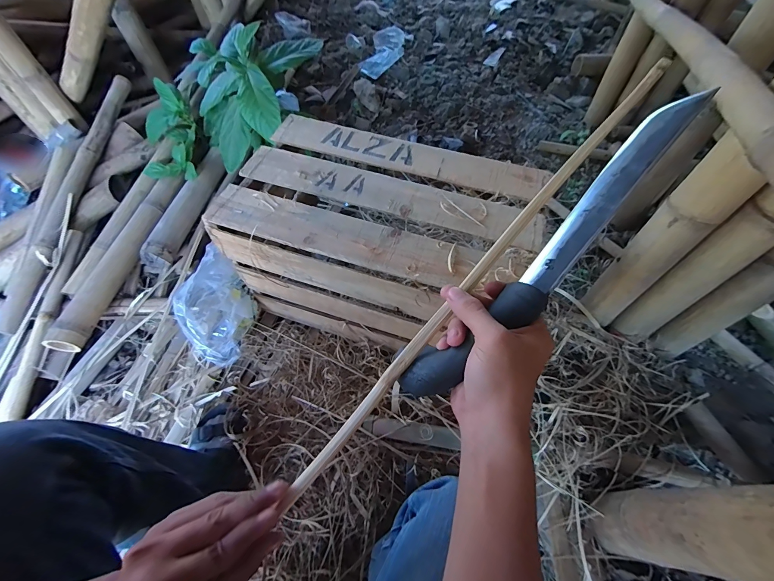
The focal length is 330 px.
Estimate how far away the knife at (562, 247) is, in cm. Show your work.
Opposite edges: (715, 89), (421, 396)
Actual size across the line of sight ≈ 38.2 cm
Apparent size = √((715 − 421)² + (396 − 89)²) = 425 px
Depth = focal length × actual size ÷ apparent size = 330 × 38.2 ÷ 425 = 29.7 cm
